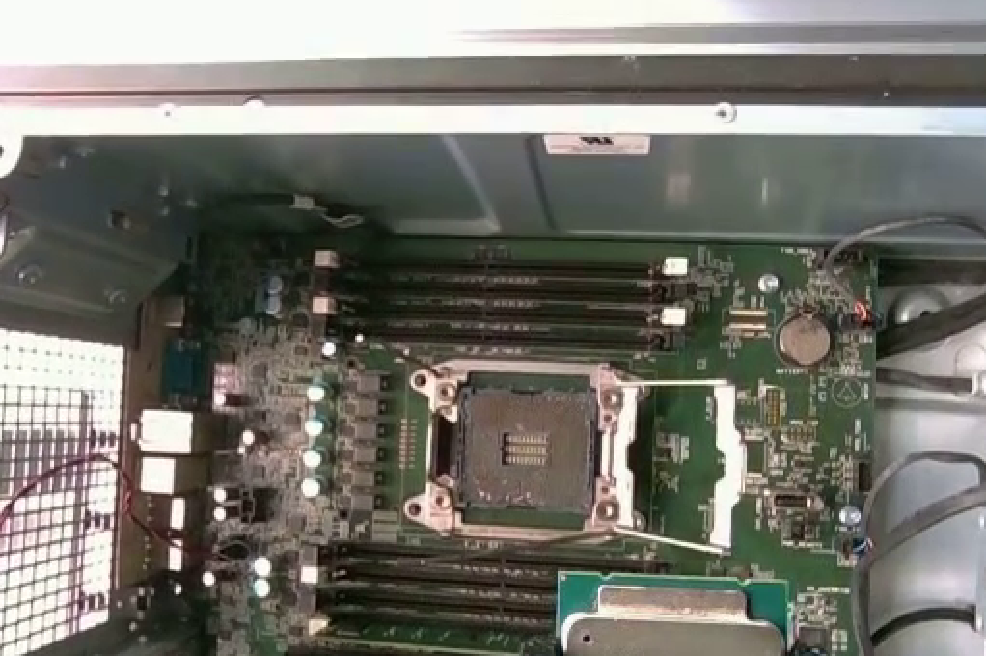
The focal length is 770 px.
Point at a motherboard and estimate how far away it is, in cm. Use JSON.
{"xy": [467, 421], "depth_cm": 33.1}
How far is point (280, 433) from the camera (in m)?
0.34
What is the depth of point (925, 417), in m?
0.33
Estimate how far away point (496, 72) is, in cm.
18.5
